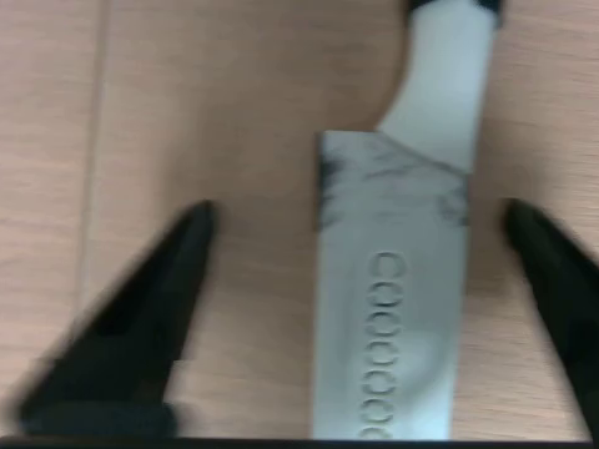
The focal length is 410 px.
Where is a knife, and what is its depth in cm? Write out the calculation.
Location: (396, 170)
Edge pixels: (320, 208), (468, 226)
Span in pixels = √((468 - 320)² + (226 - 208)²) = 149 px
Real span ≈ 4.7 cm
Distance from the camera = focal length × real span / span in pixels = 410 × 4.7 / 149 = 12.9 cm
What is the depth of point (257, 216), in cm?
13.8
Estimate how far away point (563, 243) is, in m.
0.106
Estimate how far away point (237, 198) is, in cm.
13.8
